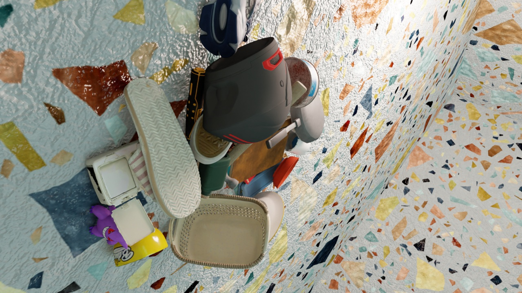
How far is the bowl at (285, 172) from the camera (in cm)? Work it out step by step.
Edge pixels: (295, 156), (274, 186)
True span across the line of sight ≈ 11.7 cm
Span in the image = √((295 − 274)² + (186 − 156)²) = 37 px
Focal length ≈ 370 px
Depth = focal length × true span / span in the image = 370 × 11.7 / 37 = 117.0 cm
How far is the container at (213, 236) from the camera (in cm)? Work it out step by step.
Edge pixels: (168, 231), (268, 231)
True span across the line of sight ≈ 25.8 cm
Span in the image = 268 − 168 = 100 px
Depth = focal length × true span / span in the image = 370 × 25.8 / 100 = 95.5 cm
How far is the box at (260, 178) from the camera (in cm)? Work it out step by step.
Edge pixels: (235, 190), (278, 166)
True span across the line of sight ≈ 15.8 cm
Span in the image = √((278 − 235)² + (190 − 166)²) = 49 px
Depth = focal length × true span / span in the image = 370 × 15.8 / 49 = 119.3 cm
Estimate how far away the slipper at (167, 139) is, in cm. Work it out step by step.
Edge pixels: (143, 77), (185, 217)
True span across the line of sight ≈ 26.7 cm
Span in the image = √((185 − 143)² + (217 − 77)²) = 146 px
Depth = focal length × true span / span in the image = 370 × 26.7 / 146 = 67.7 cm
